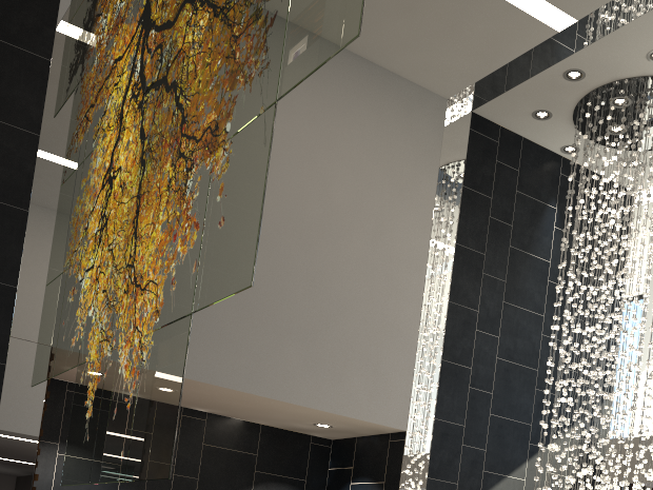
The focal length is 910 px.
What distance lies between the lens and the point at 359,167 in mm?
8533

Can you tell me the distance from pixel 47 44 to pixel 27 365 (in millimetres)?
2313

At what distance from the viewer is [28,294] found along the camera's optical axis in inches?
265

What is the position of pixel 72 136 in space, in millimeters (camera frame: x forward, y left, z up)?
(5398, 1389, 558)

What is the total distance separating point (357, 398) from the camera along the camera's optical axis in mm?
7960

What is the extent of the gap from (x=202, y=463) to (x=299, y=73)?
6169 mm

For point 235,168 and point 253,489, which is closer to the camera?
point 235,168

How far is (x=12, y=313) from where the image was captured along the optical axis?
663 centimetres

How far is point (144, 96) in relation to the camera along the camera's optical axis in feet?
14.0

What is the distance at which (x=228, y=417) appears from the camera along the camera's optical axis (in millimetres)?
8678

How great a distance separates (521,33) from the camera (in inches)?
321

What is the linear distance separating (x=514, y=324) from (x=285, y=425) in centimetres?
247

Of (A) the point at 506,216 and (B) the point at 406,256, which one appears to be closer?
(B) the point at 406,256

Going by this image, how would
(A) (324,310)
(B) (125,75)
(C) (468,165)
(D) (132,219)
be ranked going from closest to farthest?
(D) (132,219) → (B) (125,75) → (A) (324,310) → (C) (468,165)

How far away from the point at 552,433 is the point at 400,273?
206 cm

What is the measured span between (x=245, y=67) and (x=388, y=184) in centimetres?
545

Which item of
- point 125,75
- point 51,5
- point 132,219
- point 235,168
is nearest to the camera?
point 235,168

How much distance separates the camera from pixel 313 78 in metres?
8.47

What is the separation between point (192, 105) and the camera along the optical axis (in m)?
3.67

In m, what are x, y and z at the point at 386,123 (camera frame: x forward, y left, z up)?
(8.79, -0.53, 1.02)

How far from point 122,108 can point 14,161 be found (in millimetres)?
2691

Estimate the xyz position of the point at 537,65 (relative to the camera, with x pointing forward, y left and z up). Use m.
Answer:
(8.54, -1.81, 1.46)

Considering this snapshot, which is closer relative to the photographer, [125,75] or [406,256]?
[125,75]
